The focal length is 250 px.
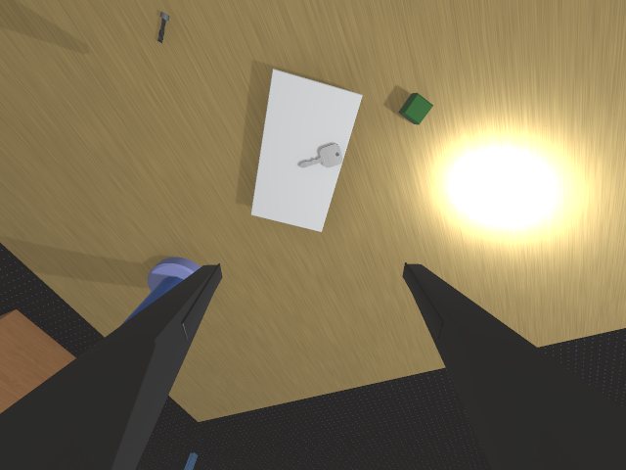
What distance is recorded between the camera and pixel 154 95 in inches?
11.35

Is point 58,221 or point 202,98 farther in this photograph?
point 58,221

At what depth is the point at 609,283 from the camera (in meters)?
0.379

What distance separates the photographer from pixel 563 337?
0.432m

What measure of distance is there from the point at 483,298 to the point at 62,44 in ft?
2.063

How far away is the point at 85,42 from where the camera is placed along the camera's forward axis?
0.268 metres

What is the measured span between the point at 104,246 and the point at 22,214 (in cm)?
11.3

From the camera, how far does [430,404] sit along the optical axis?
184.8 cm

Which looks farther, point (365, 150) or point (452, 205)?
point (452, 205)

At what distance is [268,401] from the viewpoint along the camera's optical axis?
551 millimetres

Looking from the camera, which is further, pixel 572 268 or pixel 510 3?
pixel 572 268

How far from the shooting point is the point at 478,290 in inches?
15.51

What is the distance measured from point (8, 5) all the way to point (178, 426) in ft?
8.972

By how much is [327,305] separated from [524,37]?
40.2 centimetres

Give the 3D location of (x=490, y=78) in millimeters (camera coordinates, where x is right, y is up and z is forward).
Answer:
(188, 165, 269)

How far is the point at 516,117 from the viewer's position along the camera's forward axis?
0.284 meters

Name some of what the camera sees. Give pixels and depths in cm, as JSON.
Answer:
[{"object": "key", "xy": [326, 157], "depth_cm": 28.3}, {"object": "bolt", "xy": [162, 25], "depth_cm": 25.5}, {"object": "box", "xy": [297, 141], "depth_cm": 28.0}, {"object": "cube", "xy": [416, 109], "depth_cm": 26.5}]

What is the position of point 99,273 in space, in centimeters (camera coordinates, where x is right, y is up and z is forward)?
(-34.4, -6.2, 40.8)
